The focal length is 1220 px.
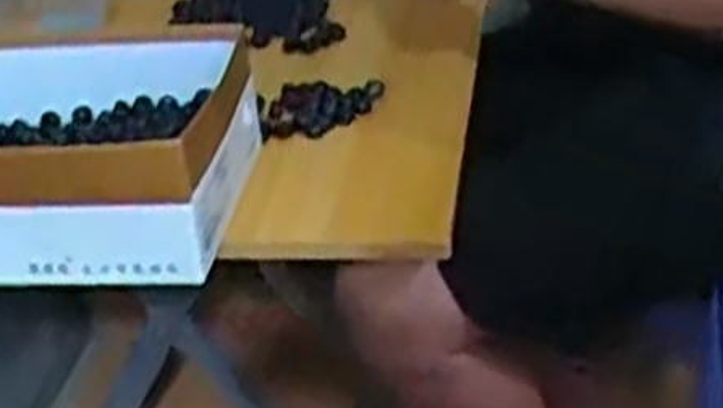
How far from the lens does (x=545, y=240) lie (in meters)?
1.19

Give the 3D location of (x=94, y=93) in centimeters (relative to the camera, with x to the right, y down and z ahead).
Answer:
(-20.3, -8.5, 92.0)

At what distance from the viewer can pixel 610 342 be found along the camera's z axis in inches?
50.29

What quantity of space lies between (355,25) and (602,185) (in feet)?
0.85

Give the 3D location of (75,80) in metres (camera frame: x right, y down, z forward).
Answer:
(-0.218, -0.094, 0.917)

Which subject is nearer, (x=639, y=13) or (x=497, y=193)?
(x=639, y=13)

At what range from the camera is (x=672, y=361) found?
1.28m

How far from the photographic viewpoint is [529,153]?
1069mm

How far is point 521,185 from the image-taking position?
1.12 meters

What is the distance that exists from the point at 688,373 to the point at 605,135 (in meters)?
0.40

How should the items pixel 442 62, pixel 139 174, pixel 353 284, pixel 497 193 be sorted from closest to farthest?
pixel 139 174
pixel 353 284
pixel 442 62
pixel 497 193

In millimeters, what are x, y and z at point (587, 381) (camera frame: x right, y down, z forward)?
(243, 191, 1328)

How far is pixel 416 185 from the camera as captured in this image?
37.86 inches

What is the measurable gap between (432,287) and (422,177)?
0.448 feet

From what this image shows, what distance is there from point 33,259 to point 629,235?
57.4 centimetres

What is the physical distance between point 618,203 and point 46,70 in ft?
1.69

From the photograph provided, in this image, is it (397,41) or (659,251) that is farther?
(659,251)

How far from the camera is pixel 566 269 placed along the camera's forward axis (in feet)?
3.94

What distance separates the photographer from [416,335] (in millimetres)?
916

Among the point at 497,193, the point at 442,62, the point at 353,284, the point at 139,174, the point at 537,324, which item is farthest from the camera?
the point at 537,324

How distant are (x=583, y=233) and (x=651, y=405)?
0.964ft

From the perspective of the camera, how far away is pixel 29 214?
2.602ft

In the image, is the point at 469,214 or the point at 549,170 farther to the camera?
the point at 469,214
